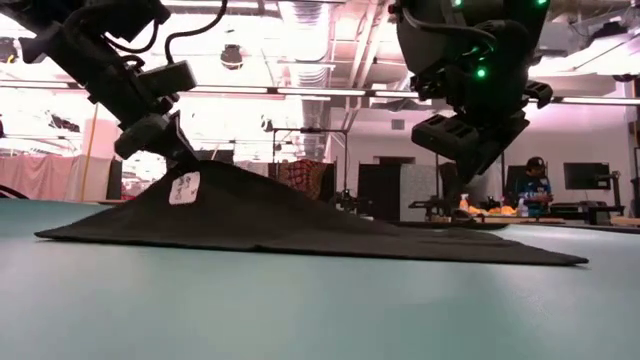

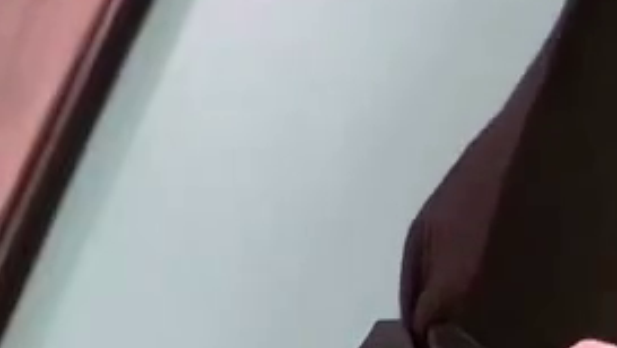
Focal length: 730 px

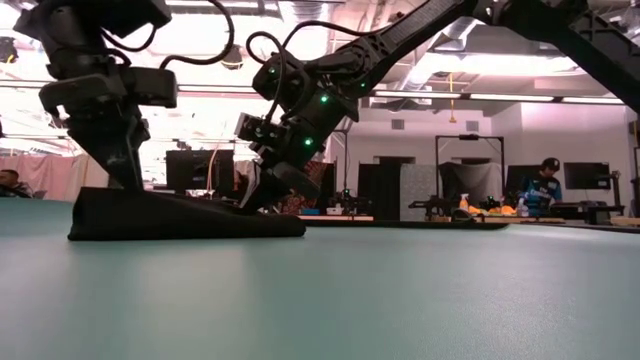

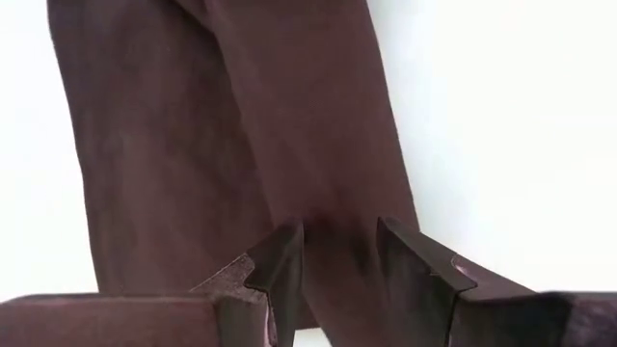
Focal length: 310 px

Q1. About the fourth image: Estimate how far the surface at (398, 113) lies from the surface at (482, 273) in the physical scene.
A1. 11.9 cm

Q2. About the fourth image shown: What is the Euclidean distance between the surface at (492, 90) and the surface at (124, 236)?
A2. 21.2 cm

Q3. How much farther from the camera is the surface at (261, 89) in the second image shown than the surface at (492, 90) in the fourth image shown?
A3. 14.5 cm

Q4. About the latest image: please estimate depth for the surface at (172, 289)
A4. 15.6 cm

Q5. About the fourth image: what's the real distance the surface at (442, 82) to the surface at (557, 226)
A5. 9.8 cm

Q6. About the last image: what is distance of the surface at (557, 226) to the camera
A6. 16.4 cm

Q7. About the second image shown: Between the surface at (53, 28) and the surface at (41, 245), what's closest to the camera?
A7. the surface at (41, 245)

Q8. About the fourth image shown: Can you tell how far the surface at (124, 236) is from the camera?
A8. 15.8 cm

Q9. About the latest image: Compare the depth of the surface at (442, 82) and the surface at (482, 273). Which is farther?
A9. the surface at (442, 82)

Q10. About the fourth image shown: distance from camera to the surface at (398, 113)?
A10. 17.0 cm

